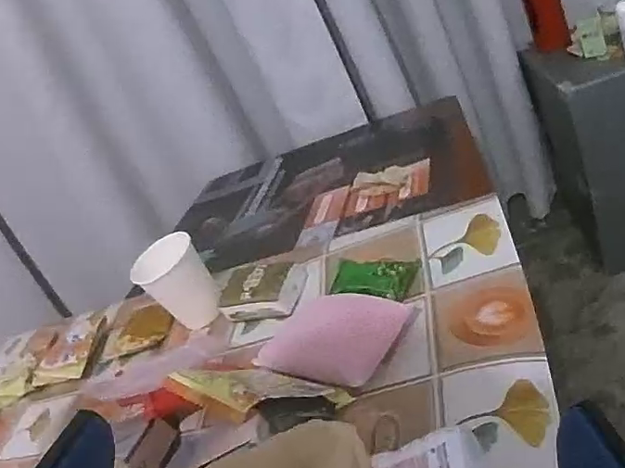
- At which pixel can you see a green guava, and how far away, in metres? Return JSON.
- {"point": null, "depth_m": null}
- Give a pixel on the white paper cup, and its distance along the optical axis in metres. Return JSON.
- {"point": [178, 278], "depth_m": 0.538}
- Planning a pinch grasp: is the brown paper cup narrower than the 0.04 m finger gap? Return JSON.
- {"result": null}
